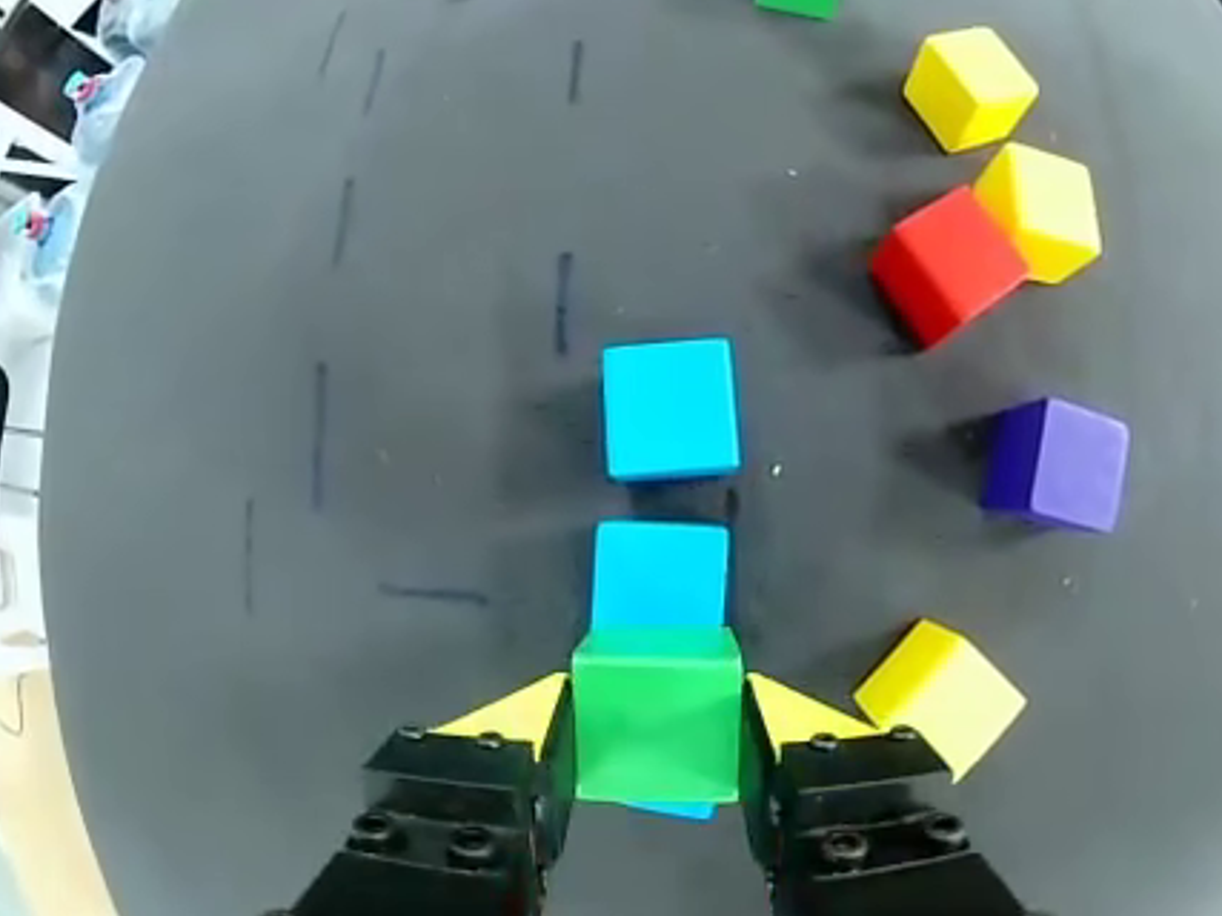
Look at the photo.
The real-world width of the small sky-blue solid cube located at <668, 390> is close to 1.2 inches.
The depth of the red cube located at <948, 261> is 5.3 inches.
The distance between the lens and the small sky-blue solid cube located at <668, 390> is 5.4 inches.
